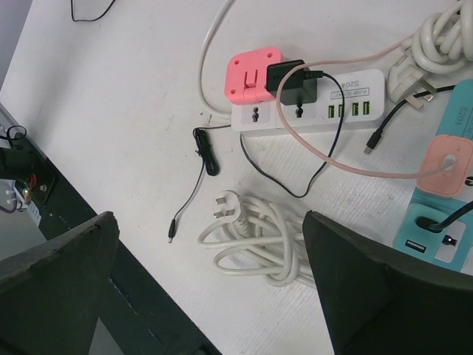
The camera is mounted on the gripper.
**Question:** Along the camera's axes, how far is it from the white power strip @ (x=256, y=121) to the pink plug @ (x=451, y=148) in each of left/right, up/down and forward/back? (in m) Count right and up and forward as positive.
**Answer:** (0.118, -0.042, -0.132)

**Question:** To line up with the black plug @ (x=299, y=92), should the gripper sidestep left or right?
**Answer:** right

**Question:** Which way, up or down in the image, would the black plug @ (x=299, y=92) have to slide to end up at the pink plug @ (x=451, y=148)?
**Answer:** down

